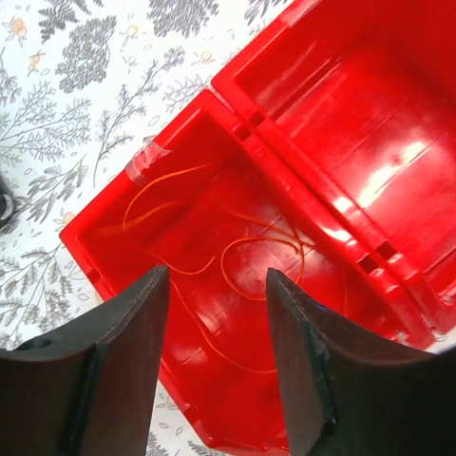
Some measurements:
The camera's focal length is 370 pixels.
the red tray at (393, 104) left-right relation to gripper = right
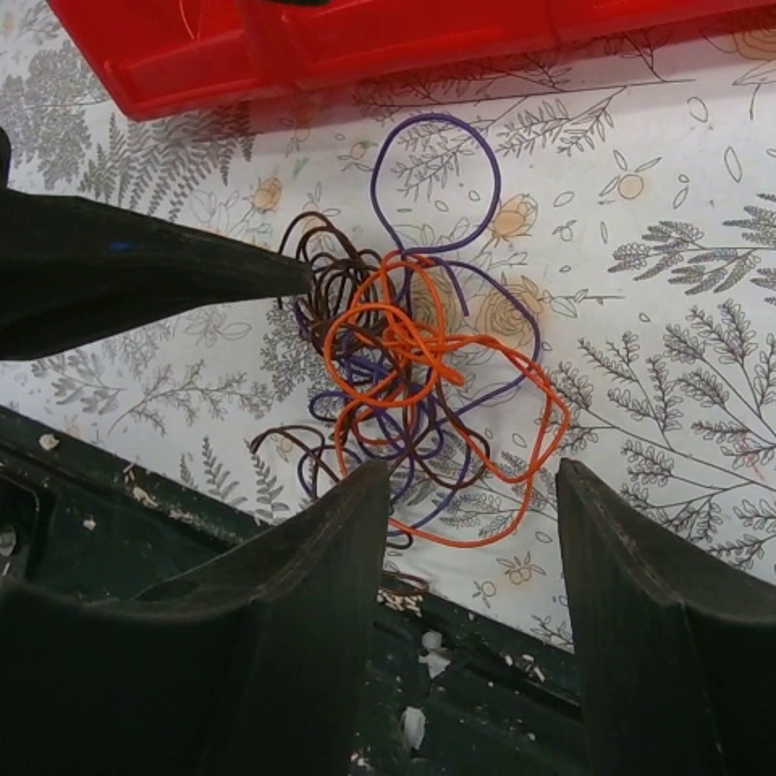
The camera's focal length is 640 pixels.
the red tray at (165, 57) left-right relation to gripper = left
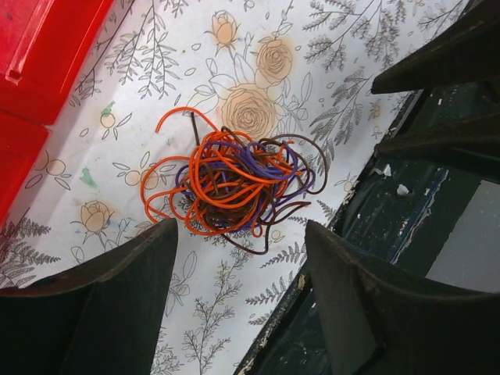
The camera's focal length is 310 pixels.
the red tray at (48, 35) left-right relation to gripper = left
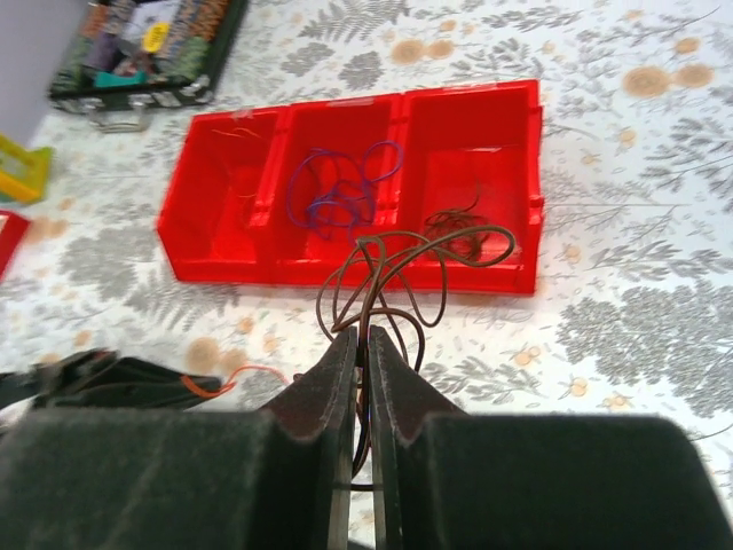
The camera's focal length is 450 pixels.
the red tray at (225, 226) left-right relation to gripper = left
